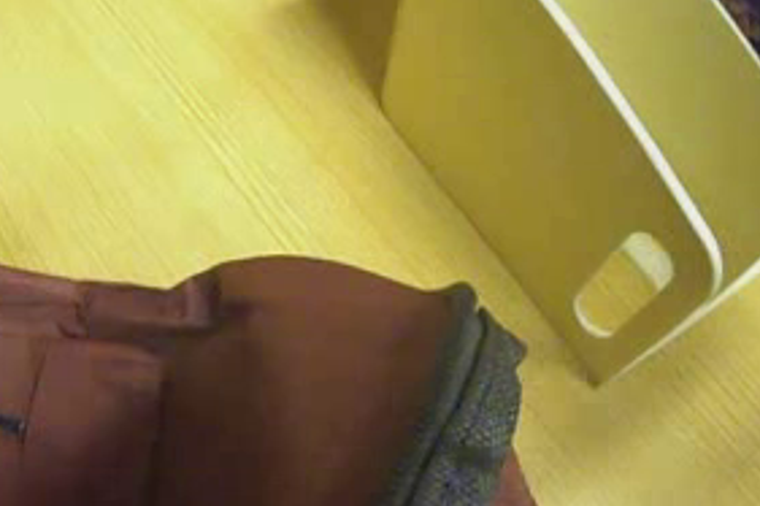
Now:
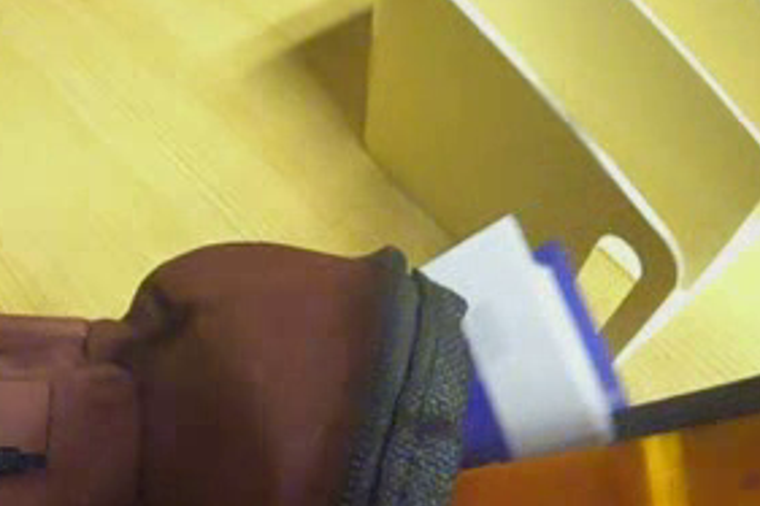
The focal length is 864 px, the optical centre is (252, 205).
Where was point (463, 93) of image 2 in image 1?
[499, 60]
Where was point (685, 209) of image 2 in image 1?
[727, 214]
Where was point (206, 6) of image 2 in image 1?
out of view
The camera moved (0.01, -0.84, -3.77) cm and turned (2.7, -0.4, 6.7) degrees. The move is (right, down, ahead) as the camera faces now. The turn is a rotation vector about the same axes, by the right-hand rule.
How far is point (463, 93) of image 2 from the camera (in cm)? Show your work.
In image 1: (499, 60)
Lens distortion: too large to triangulate
Depth: about 40.8 cm
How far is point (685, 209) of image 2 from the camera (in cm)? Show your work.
In image 1: (727, 214)
Lens distortion: too large to triangulate
Depth: about 39.7 cm
